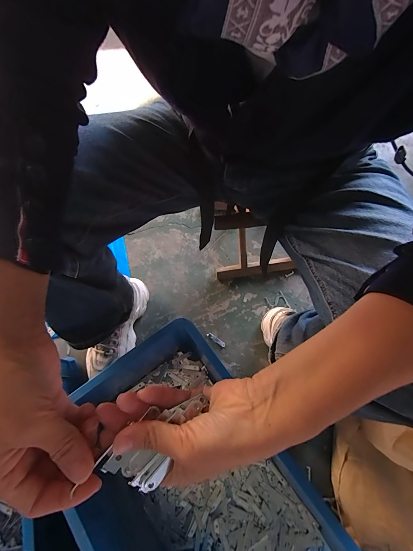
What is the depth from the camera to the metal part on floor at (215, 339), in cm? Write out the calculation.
Edge pixels: (206, 333), (225, 347)
Actual size parallel to the image plane ≈ 5.7 cm
Size in the image = √((225 − 206)² + (347 − 333)²) = 24 px
Focal length ≈ 270 px
Distance = focal length × actual size ÷ size in the image = 270 × 5.7 ÷ 24 = 64.1 cm
